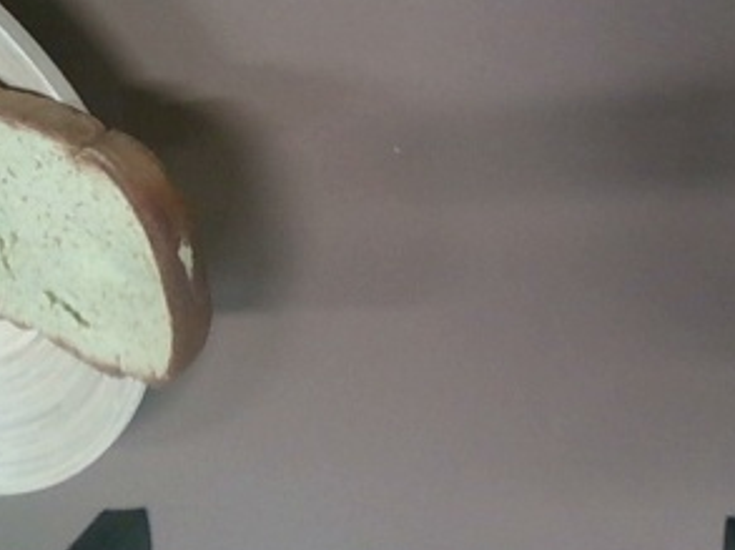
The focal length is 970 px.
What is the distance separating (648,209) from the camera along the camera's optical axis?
0.353 metres

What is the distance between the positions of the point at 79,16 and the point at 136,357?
13.9 cm

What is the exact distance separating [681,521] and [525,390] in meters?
0.093

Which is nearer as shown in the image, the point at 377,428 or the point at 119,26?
the point at 119,26

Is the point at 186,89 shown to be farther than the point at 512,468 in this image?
No

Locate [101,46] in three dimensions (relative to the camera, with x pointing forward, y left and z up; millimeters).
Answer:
(408, 107, 94)

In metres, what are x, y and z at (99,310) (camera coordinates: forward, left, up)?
(0.398, 0.102, -0.013)

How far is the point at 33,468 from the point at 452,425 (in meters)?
0.220

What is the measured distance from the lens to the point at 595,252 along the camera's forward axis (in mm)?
372

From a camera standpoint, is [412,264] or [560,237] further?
[412,264]

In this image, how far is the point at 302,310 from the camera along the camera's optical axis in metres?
0.442

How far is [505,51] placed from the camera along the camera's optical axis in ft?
1.123

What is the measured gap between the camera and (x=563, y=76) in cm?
33.9

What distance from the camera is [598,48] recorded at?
32.9 cm

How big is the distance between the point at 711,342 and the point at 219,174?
214mm

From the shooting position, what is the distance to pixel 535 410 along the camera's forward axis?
0.423m

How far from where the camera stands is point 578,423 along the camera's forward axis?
418mm

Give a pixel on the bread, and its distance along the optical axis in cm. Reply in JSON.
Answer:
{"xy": [66, 232], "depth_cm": 38.4}
